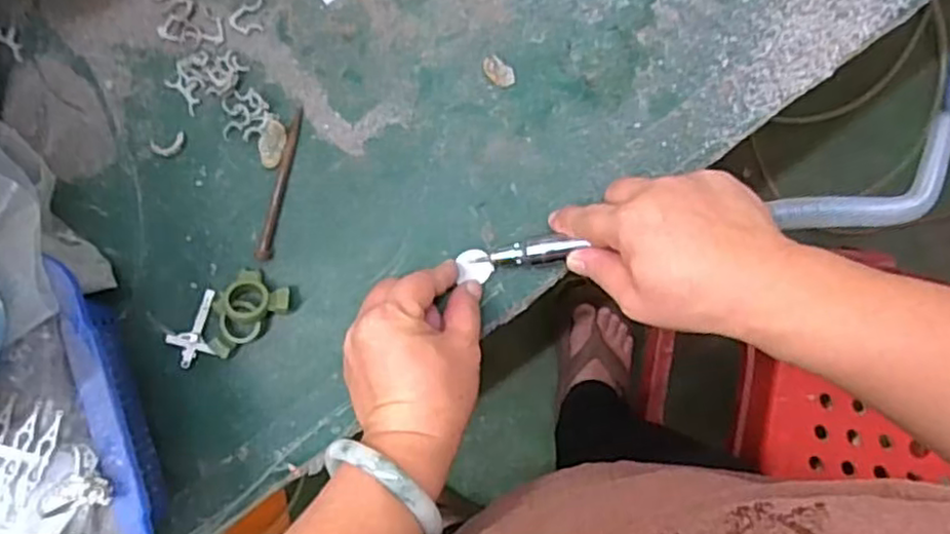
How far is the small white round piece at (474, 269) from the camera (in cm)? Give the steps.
Edge pixels: (456, 266), (494, 266)
Physical size ≈ 2.3 cm
Size in the image = 494 − 456 = 38 px
Focal length ≈ 680 px
Distance from the camera = focal length × physical size ÷ size in the image = 680 × 2.3 ÷ 38 = 41.2 cm
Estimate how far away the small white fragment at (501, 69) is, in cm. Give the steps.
Edge pixels: (483, 59), (515, 83)
Physical size ≈ 2.3 cm
Size in the image = √((515 − 483)² + (83 − 59)²) = 40 px
Distance from the camera = focal length × physical size ÷ size in the image = 680 × 2.3 ÷ 40 = 39.1 cm
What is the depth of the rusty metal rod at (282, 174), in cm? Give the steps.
Edge pixels: (297, 108), (261, 261)
Physical size ≈ 9.6 cm
Size in the image = √((297 − 261)² + (261 − 108)²) = 157 px
Distance from the camera = focal length × physical size ÷ size in the image = 680 × 9.6 ÷ 157 = 41.6 cm
